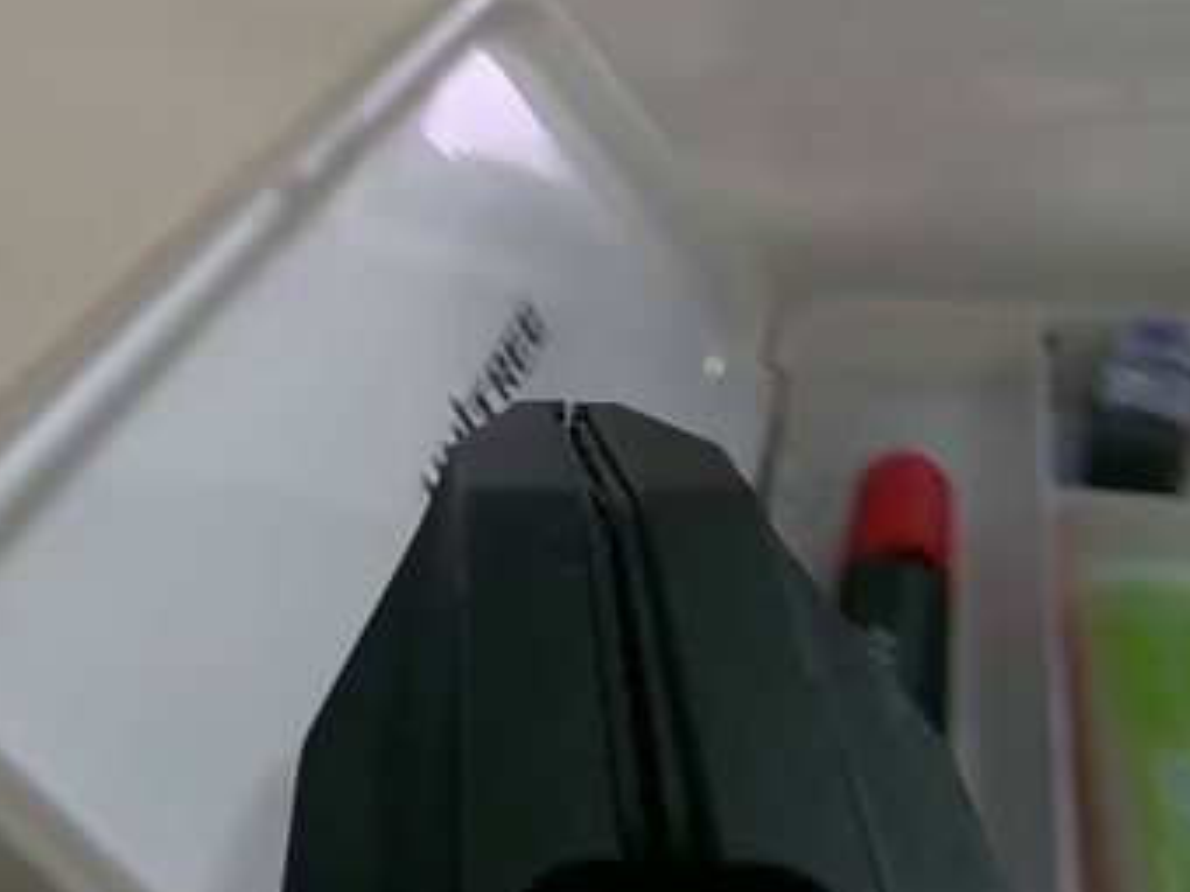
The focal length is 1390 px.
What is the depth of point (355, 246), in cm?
17.7
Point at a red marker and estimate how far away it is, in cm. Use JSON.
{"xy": [890, 592], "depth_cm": 20.7}
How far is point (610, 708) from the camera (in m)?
0.064
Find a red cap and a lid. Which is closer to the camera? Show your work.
Red cap: at (901, 515), depth: about 22.0 cm
Lid: at (386, 253), depth: about 18.1 cm
Depths: 18.1 < 22.0
Closer to the camera: lid
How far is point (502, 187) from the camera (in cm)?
21.0
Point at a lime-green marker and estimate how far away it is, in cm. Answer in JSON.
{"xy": [1188, 795], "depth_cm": 17.2}
